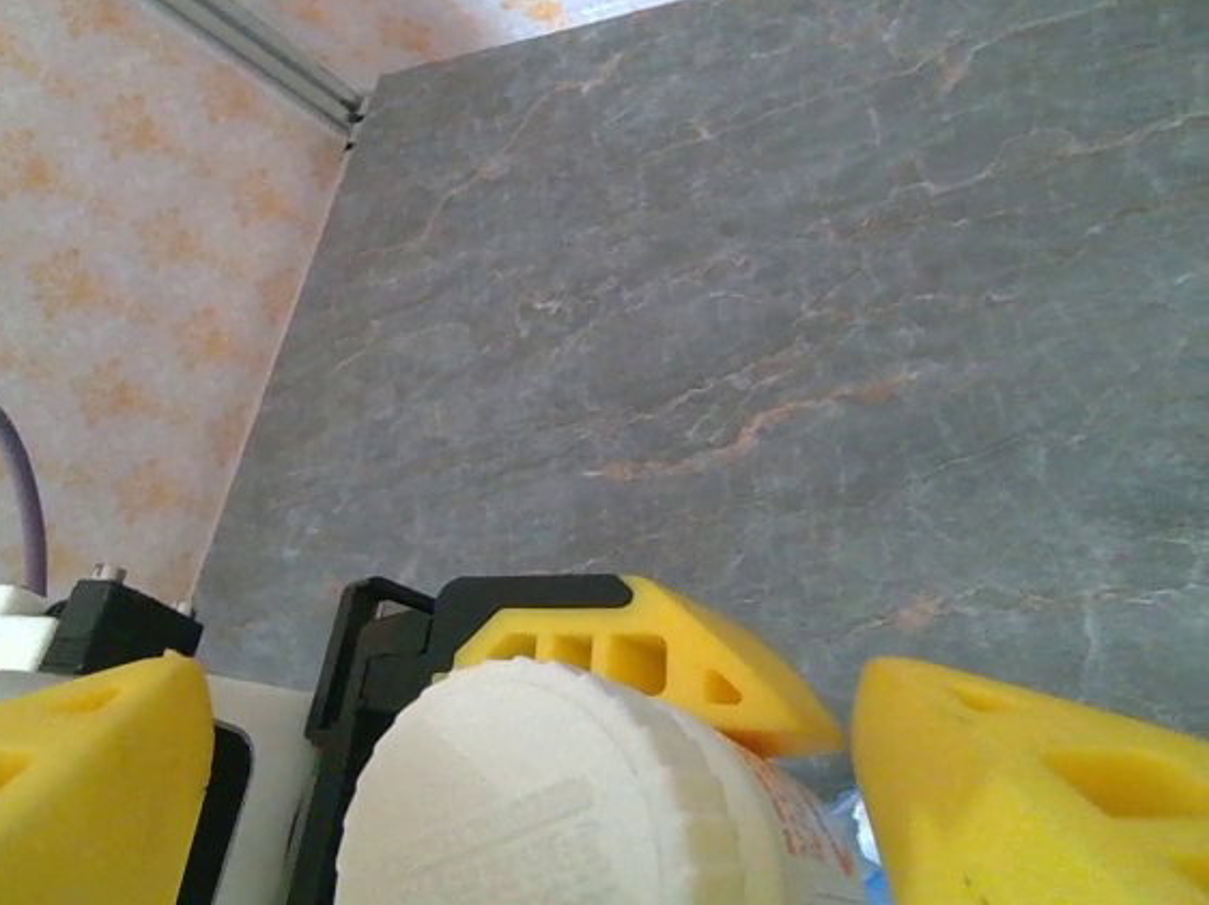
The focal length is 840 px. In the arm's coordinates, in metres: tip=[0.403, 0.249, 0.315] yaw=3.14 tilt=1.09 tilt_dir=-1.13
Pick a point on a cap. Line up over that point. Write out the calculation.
Cap: pixel (553, 787)
Where the gripper would land: (532, 698)
Gap right in the image ≈ 0.009 m
Gap up in the image ≈ -0.009 m
Image right, in the arm's axes = (cos(yaw), sin(yaw)) = (cos(3.14), sin(3.14)) = (-1.000, 0.002)
Image up, in the arm's axes = (-sin(yaw), cos(yaw)) = (-0.002, -1.000)
Move = gap right * image right + gap up * image up = 0.009 * (-1.000, 0.002) + (-0.009) * (-0.002, -1.000) = (-0.009, 0.009) m
Target = tip + move = (0.403, 0.249) + (-0.009, 0.009) = (0.394, 0.258) m
Distance to move = sqrt((-0.009)^2 + 0.009^2) = 0.013 m
Lined up to begin with (within 0.02 m)? 0.013 < 0.02, so yes
